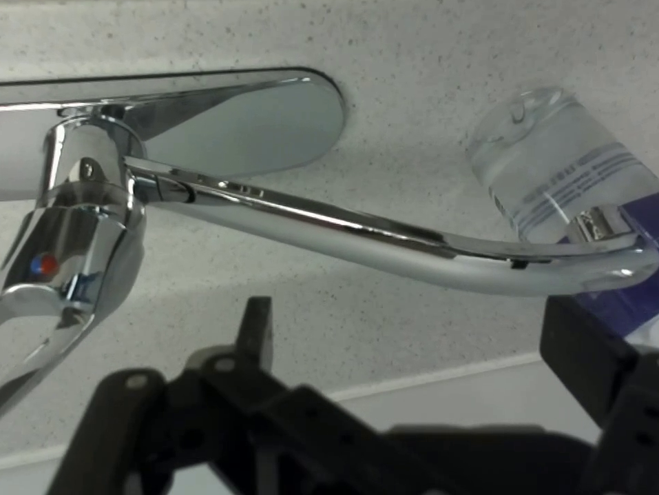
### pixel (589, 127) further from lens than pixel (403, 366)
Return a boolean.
false

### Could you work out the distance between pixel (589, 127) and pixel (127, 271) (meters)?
It's about 0.258 m.

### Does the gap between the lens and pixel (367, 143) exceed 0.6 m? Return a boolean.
false

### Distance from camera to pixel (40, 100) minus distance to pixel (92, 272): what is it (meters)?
Pixel (40, 100) is farther by 0.046 m.

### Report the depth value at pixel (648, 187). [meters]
Roughly 0.264 m.

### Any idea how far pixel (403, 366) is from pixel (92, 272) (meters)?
About 0.223 m, straight-line.

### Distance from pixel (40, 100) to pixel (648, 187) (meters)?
About 0.298 m apart.

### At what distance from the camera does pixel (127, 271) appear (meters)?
Somewhere near 0.196 m.

